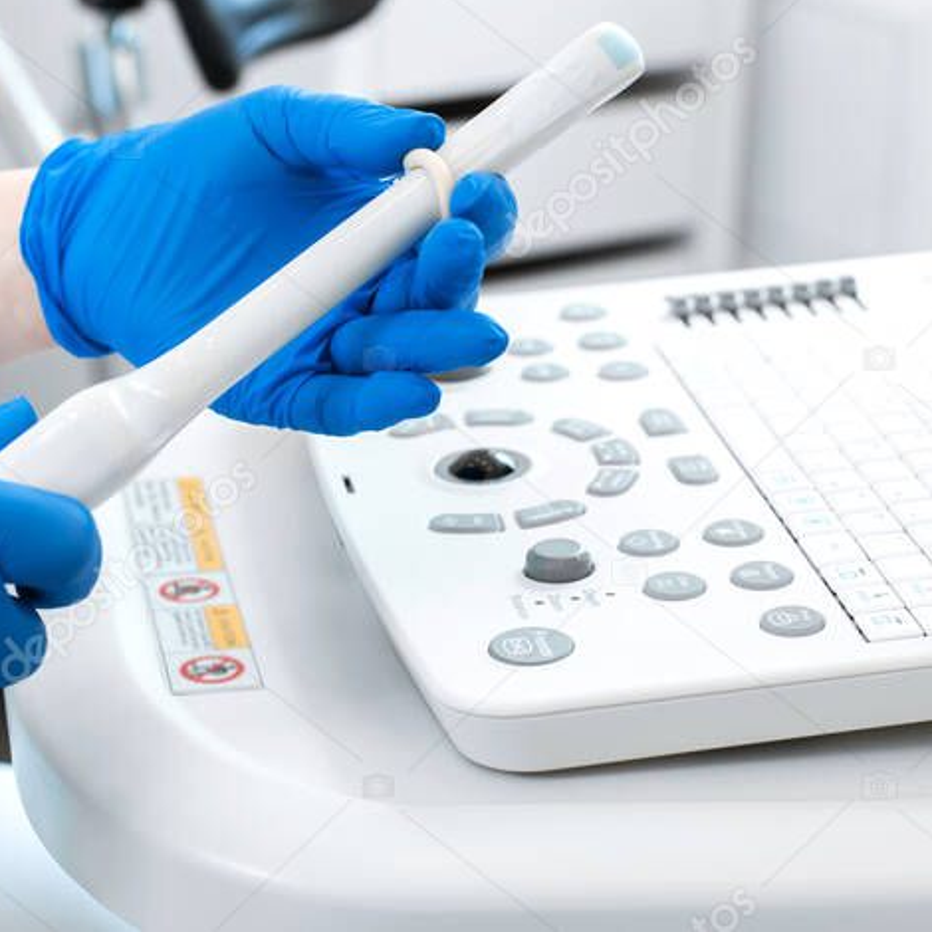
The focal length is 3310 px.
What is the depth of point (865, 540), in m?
1.110
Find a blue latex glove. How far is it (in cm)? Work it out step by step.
Position in the image: (244, 227)
Edges: (28, 205), (504, 332)
Span in the image = √((504 - 28)² + (332 - 205)²) = 493 px
Actual span ≈ 18.2 cm
Distance = focal length · actual span / span in the image = 3310 · 18.2 / 493 = 122.2 cm
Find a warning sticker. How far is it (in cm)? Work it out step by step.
Position in the image: (189, 587)
Edges: (157, 478), (219, 691)
Span in the image = √((219 - 157)² + (691 - 478)²) = 222 px
Actual span ≈ 7.7 cm
Distance = focal length · actual span / span in the image = 3310 · 7.7 / 222 = 114.8 cm
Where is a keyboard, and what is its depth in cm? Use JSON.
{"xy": [841, 520], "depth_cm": 112.1}
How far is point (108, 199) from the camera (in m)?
1.246
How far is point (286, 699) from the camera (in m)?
1.093
